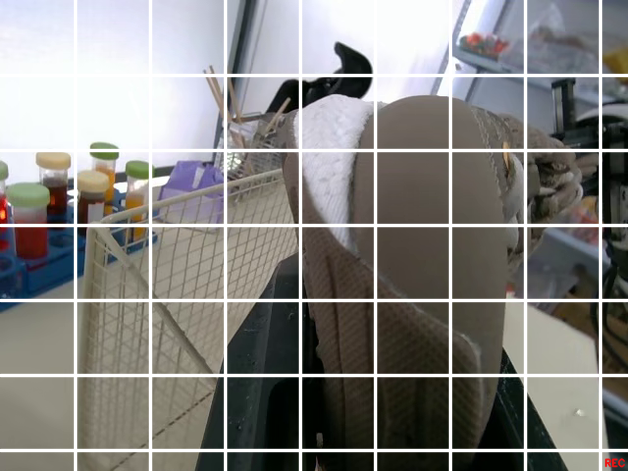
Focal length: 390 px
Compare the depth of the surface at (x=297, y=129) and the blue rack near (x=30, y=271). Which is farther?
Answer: The blue rack near (x=30, y=271) lies farther out.
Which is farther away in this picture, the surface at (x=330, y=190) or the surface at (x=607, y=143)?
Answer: That's the surface at (x=607, y=143).
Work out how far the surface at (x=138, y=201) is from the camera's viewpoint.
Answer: 493 millimetres from the camera.
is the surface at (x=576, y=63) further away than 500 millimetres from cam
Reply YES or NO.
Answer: YES.
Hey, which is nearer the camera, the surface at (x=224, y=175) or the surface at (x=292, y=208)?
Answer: That would be the surface at (x=292, y=208).
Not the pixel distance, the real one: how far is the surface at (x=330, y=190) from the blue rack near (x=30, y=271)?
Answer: Approximately 447 millimetres.
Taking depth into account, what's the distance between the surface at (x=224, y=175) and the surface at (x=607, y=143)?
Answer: Roughly 583 millimetres.
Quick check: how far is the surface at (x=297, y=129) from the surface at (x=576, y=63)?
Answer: They're about 1545 millimetres apart.
